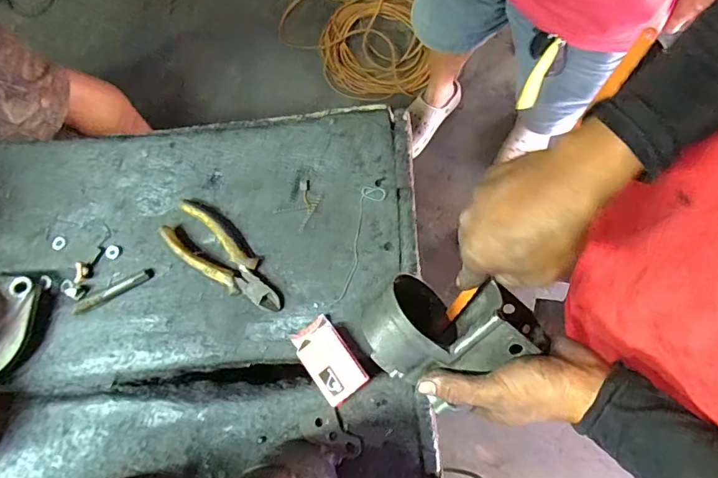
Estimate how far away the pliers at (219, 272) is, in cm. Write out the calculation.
Edges: (169, 225), (275, 312)
Physical size across the view: about 14.5 cm
Apparent size = sqrt((275 - 169)^2 + (312 - 225)^2) = 137 px
Focal length: about 470 px
Distance = focal length * physical size / apparent size = 470 * 14.5 / 137 = 49.7 cm
